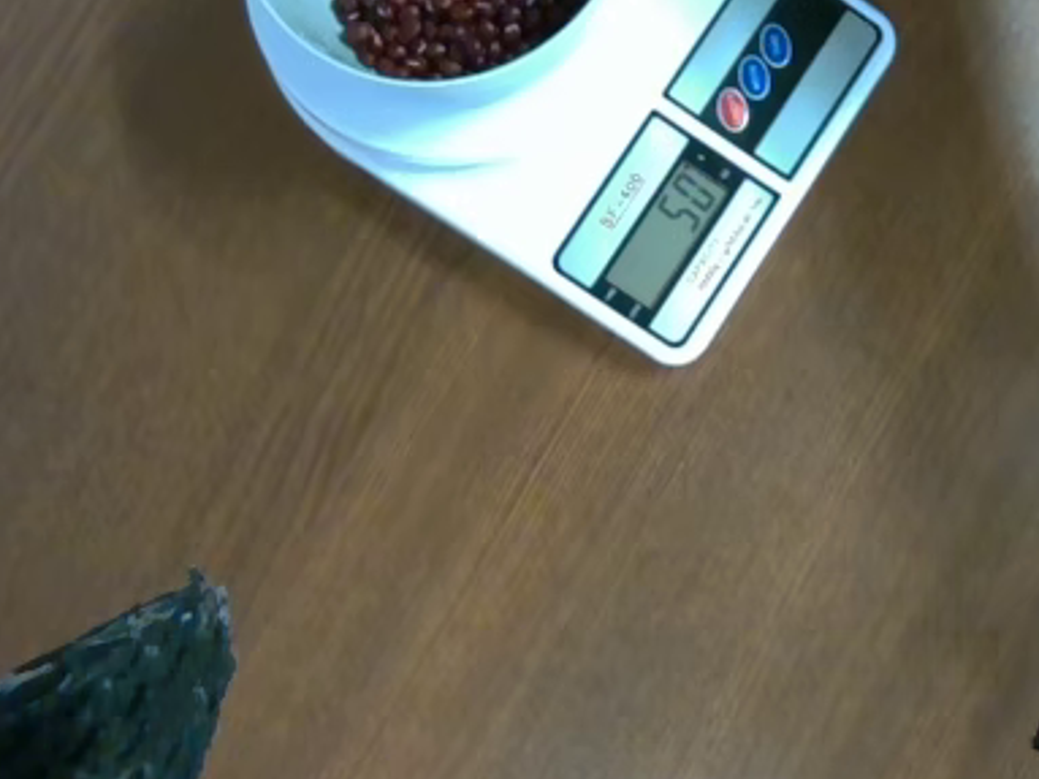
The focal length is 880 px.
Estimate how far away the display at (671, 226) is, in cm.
31.6
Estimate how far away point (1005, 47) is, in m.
0.339
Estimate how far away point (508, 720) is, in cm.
31.5
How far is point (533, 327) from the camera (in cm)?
33.0
